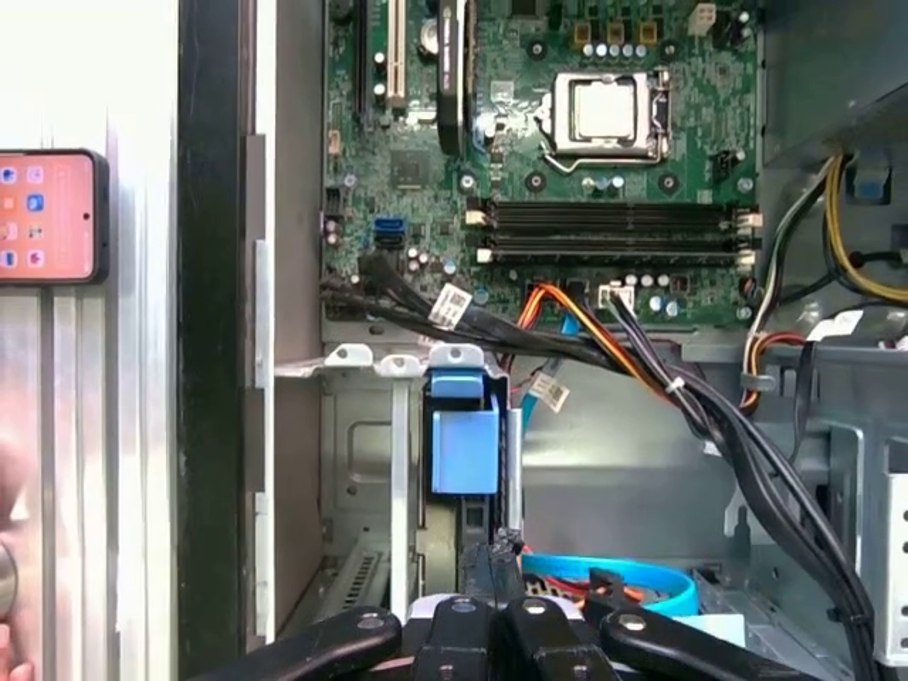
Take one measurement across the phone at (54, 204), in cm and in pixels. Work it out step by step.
Real size ~ 7.8 cm
Opposite edges: (54, 149), (54, 283)
Apparent size = 283 - 149 = 134 px
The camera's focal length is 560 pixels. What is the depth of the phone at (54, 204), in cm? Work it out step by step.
Distance from the camera = focal length * real size / apparent size = 560 * 7.8 / 134 = 32.6 cm
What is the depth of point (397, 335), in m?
0.331
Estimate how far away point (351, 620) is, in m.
0.106
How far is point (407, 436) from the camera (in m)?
0.183
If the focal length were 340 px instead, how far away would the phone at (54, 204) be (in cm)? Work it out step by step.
Distance from the camera = focal length * real size / apparent size = 340 * 7.8 / 134 = 19.8 cm
